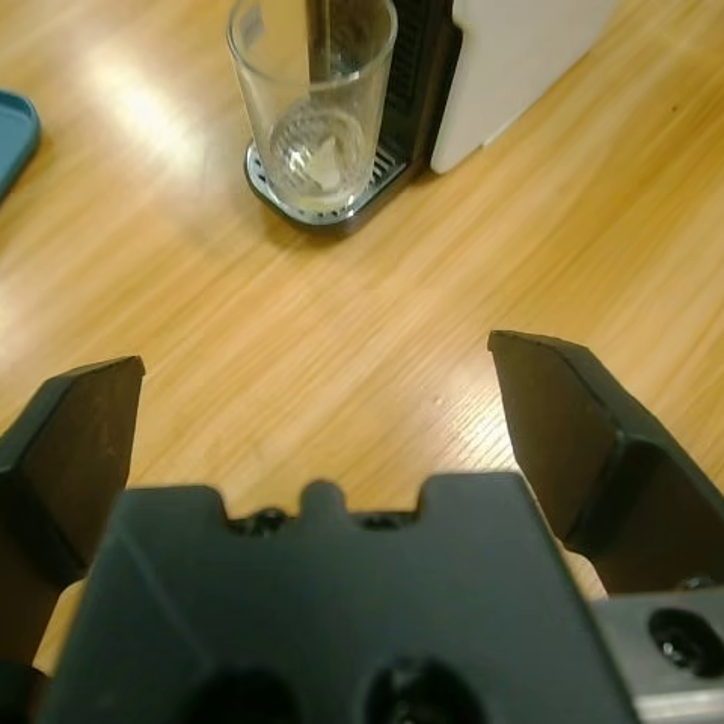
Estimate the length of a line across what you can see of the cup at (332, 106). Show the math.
Real size ≈ 6.3 cm
Opposite edges: (246, 106), (382, 106)
Size in the image = 382 - 246 = 136 px
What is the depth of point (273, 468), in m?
0.247
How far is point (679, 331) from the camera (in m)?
0.260
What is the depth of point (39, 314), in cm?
27.7
